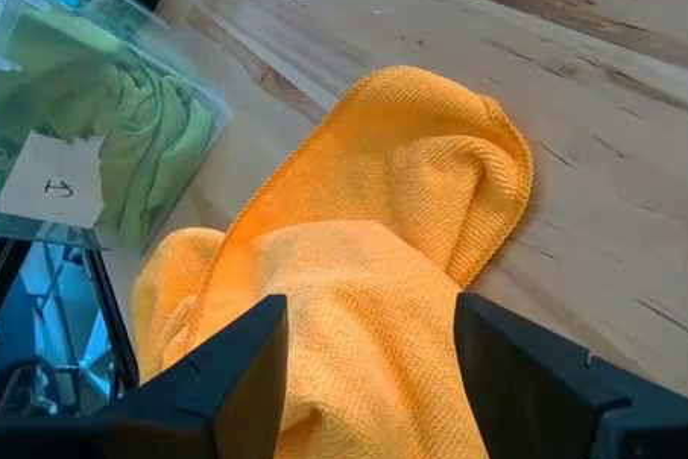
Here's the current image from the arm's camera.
<question>Before grasping the small white label seen at column 50, row 189, does the gripper need to go left?</question>
<answer>Yes</answer>
<question>Quick check: fingertips to the small white label seen at column 50, row 189, along the approach axis, how far?</question>
<answer>0.212 m</answer>
